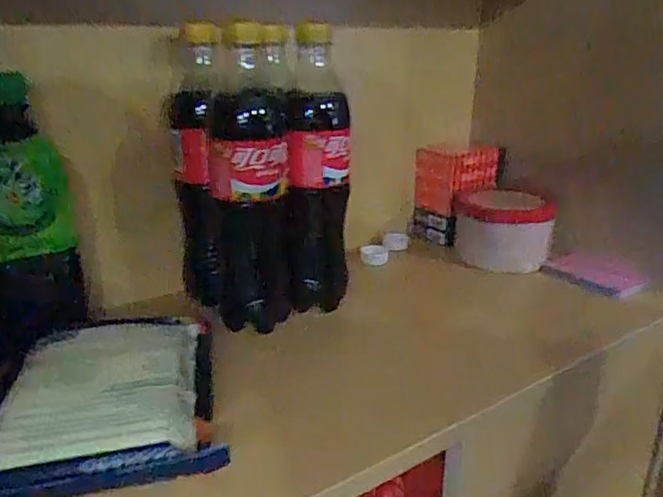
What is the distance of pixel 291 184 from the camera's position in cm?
43.1

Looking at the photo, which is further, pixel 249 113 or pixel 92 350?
pixel 249 113

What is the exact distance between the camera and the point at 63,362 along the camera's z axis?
368 millimetres

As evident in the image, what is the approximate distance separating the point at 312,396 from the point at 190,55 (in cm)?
31.1

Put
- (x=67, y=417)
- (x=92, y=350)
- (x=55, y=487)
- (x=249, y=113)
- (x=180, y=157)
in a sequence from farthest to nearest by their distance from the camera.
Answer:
(x=180, y=157), (x=249, y=113), (x=92, y=350), (x=67, y=417), (x=55, y=487)

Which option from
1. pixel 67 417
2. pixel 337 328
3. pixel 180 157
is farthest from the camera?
pixel 337 328

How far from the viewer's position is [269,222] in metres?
0.44

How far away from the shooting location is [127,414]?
0.32m

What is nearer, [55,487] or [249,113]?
[55,487]

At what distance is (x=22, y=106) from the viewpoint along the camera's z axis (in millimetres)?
392

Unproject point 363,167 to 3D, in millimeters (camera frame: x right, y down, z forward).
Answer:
(41, -104, 724)

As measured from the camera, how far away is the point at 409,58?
66.8 centimetres

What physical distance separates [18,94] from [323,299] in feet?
0.93

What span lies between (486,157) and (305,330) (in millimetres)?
301

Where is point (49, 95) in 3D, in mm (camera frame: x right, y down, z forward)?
(-227, -123, 449)

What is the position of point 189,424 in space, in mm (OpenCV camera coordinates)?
(-83, 103, 328)

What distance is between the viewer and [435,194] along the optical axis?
643 millimetres

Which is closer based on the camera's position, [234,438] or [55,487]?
[55,487]

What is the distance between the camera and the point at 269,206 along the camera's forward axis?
1.413 feet

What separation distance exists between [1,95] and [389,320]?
1.185 feet

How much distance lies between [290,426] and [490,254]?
27.0 centimetres

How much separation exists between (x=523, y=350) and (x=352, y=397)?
0.17 metres

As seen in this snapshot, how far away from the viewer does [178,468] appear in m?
0.29
